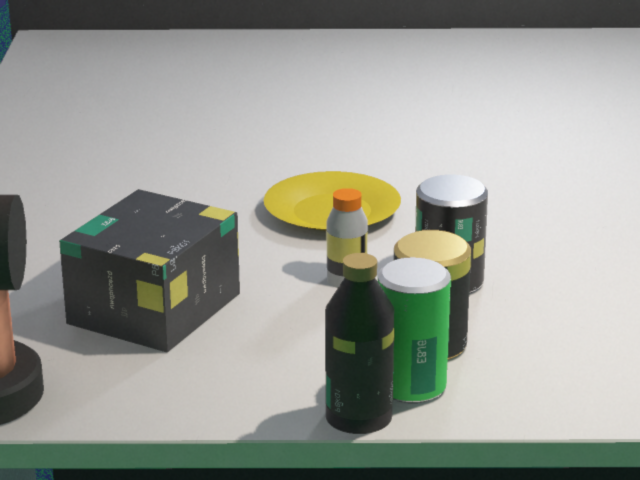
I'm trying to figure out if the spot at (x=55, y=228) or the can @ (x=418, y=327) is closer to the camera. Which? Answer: The can @ (x=418, y=327)
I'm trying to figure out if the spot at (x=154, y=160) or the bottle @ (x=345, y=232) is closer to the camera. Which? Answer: The bottle @ (x=345, y=232)
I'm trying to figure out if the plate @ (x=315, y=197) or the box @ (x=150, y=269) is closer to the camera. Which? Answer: The box
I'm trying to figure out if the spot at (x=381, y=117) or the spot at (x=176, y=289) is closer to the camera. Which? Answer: The spot at (x=176, y=289)
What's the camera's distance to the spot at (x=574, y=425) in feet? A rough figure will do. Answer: Approx. 5 ft
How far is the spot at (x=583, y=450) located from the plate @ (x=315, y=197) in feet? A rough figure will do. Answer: Approx. 2 ft
